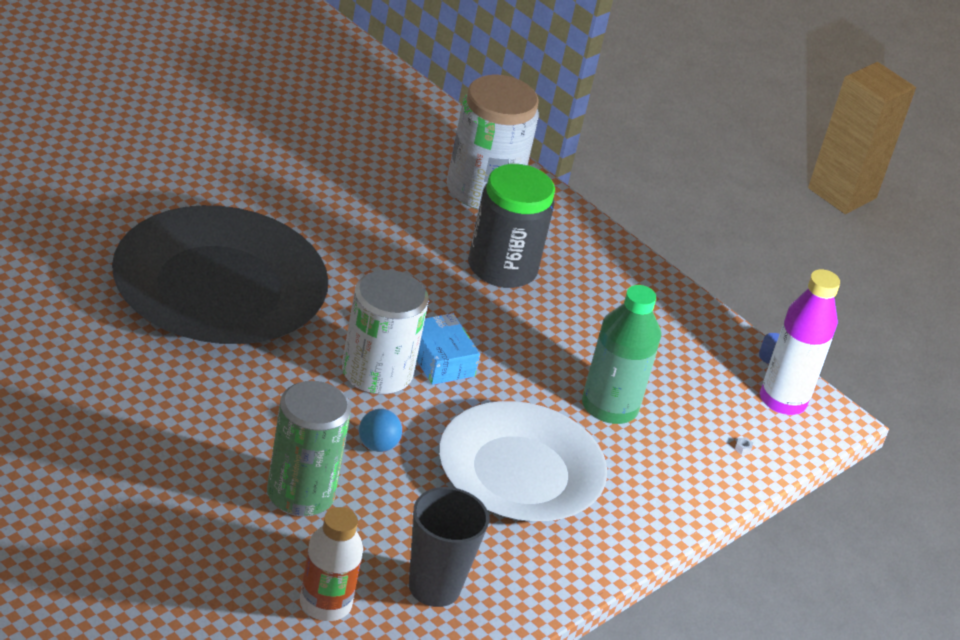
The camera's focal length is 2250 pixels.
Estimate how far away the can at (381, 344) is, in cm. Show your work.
Physical span ~ 12.5 cm
Edges: (372, 392), (396, 271)
Span in the image = sqrt((396 - 372)**2 + (392 - 271)**2) = 123 px
Depth = focal length * physical span / span in the image = 2250 * 12.5 / 123 = 228.7 cm
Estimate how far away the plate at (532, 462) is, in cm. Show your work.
Physical span ~ 16.7 cm
Edges: (441, 440), (605, 481)
Span in the image = sqrt((605 - 441)**2 + (481 - 440)**2) = 169 px
Depth = focal length * physical span / span in the image = 2250 * 16.7 / 169 = 222.3 cm
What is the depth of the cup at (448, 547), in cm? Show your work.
Physical span ~ 11.0 cm
Edges: (445, 605), (452, 487)
Span in the image = sqrt((452 - 445)**2 + (605 - 487)**2) = 118 px
Depth = focal length * physical span / span in the image = 2250 * 11.0 / 118 = 209.7 cm
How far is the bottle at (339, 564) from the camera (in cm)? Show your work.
Physical span ~ 4.7 cm
Edges: (306, 559), (358, 568)
Span in the image = sqrt((358 - 306)**2 + (568 - 559)**2) = 53 px
Depth = focal length * physical span / span in the image = 2250 * 4.7 / 53 = 199.5 cm
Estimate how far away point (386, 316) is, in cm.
221.5
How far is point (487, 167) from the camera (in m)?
2.505
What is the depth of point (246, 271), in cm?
239.2
